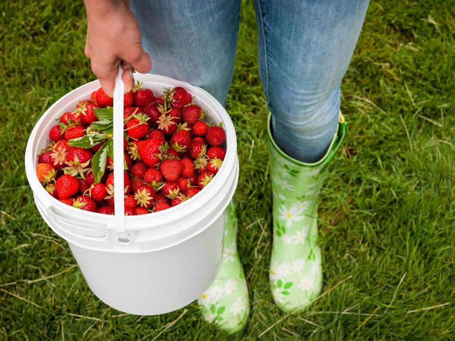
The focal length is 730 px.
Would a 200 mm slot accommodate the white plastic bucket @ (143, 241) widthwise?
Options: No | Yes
No
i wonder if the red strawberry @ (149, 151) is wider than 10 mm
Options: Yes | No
Yes
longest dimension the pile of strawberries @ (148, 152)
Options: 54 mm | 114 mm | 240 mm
240 mm
